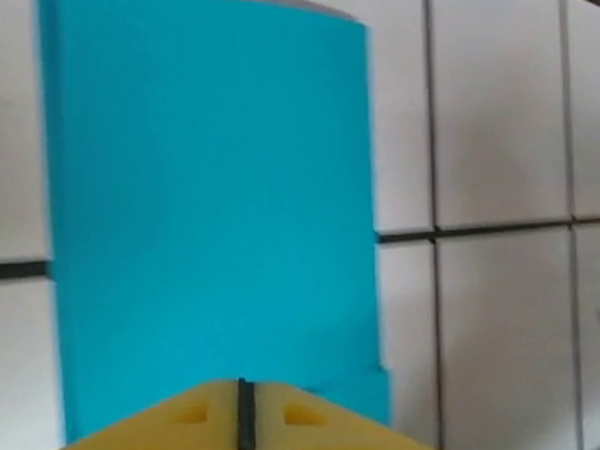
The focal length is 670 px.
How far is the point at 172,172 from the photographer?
14.6cm

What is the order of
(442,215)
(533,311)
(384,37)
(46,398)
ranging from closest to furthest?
(46,398)
(384,37)
(442,215)
(533,311)

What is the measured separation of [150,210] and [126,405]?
0.041m

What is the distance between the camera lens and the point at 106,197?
0.441ft

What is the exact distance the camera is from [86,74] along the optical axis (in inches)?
5.12

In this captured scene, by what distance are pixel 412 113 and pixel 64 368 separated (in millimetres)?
131

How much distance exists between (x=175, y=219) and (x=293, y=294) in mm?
41

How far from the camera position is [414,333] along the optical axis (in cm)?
21.0

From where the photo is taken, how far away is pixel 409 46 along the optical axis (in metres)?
0.209

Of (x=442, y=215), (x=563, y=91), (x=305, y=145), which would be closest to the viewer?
(x=305, y=145)

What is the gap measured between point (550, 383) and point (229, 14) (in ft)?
0.653

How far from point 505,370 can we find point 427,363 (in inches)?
1.93

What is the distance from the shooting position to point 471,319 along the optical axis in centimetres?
23.4

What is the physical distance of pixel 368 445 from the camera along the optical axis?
0.075 m

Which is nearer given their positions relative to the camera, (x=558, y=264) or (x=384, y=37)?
(x=384, y=37)

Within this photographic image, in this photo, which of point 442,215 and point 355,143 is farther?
point 442,215

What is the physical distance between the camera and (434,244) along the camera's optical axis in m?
0.219

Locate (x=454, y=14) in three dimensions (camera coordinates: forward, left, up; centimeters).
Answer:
(22.7, -5.2, 7.2)

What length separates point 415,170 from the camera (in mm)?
211

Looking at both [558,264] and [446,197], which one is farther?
[558,264]

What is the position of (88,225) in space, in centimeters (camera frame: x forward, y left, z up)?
(13.2, 4.3, 0.0)

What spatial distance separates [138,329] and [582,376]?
0.221 metres

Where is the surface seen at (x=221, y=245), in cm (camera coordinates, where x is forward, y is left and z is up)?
(15.6, 1.9, -0.5)
